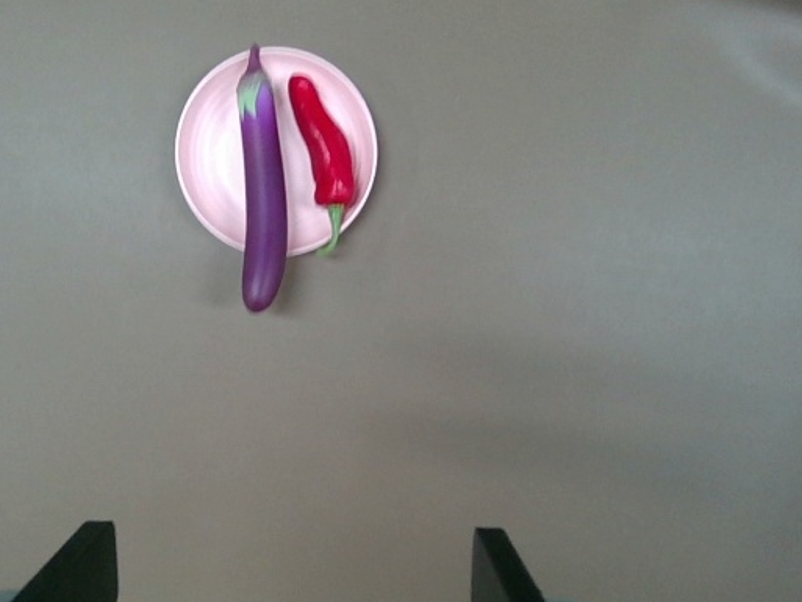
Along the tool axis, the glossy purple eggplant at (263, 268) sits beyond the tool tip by 40 cm.
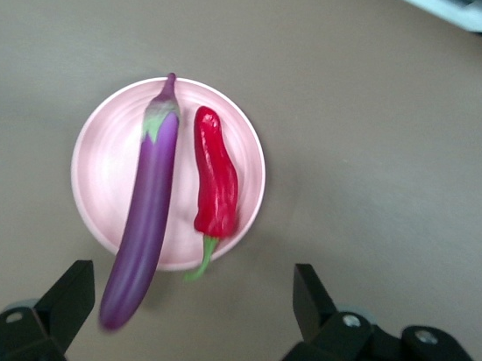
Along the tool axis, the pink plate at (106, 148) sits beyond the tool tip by 20 cm.
